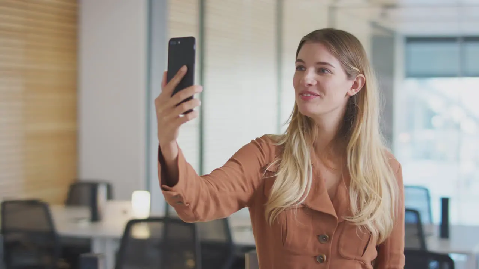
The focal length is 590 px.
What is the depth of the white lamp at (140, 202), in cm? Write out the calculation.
Edges: (140, 190), (140, 218)
Real span: about 23.4 cm
Span in the image = 218 - 190 = 28 px
Depth = focal length * real span / span in the image = 590 * 23.4 / 28 = 493.1 cm
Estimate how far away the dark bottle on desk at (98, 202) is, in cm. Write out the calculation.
Edges: (98, 182), (96, 221)
Real span: about 31.7 cm
Span in the image = sqrt((98 - 96)^2 + (221 - 182)^2) = 39 px
Depth = focal length * real span / span in the image = 590 * 31.7 / 39 = 479.6 cm
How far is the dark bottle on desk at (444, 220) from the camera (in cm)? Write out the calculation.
Edges: (444, 197), (444, 238)
Real span: about 28.8 cm
Span in the image = 238 - 197 = 41 px
Depth = focal length * real span / span in the image = 590 * 28.8 / 41 = 414.4 cm
